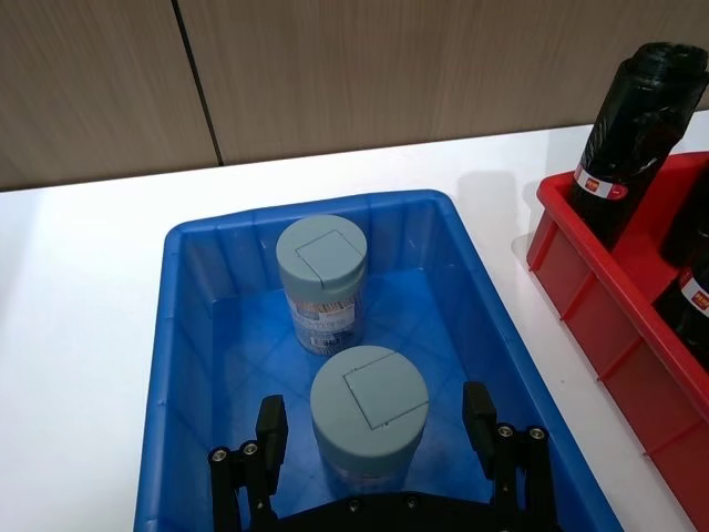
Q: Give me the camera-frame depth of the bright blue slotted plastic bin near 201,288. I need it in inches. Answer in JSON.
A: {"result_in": 10.8}
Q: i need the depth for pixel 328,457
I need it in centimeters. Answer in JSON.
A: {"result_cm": 17.5}
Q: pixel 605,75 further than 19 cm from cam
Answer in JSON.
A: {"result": true}
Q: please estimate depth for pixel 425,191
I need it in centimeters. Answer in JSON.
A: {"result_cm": 28.1}
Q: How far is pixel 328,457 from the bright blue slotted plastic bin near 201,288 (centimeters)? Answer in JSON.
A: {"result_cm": 14.6}
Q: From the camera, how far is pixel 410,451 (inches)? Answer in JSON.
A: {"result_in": 6.8}
